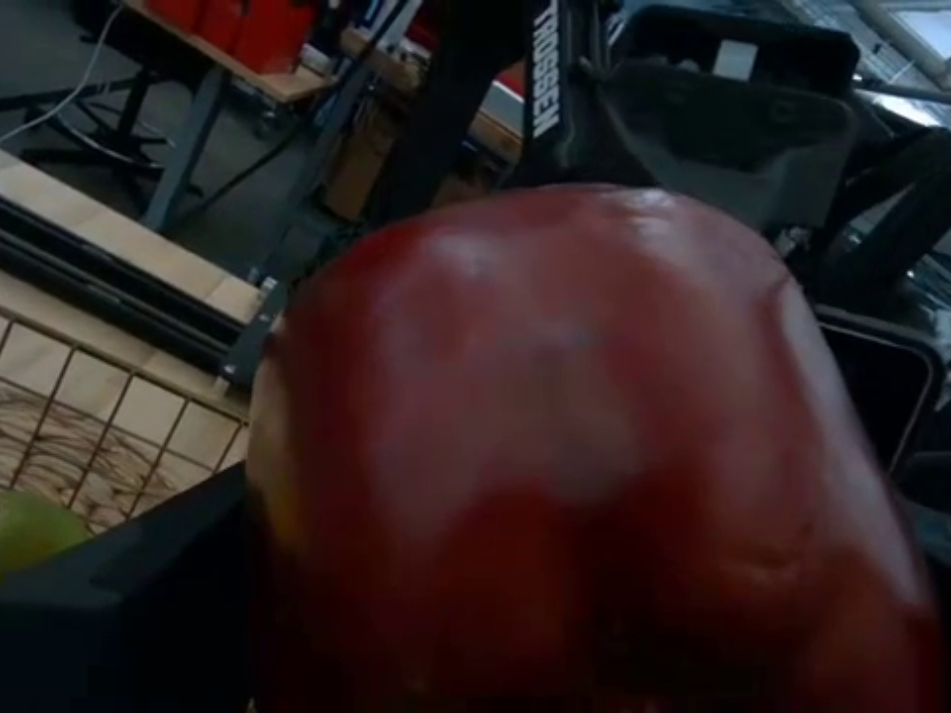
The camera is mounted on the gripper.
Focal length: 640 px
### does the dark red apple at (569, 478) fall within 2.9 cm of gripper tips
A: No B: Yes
A

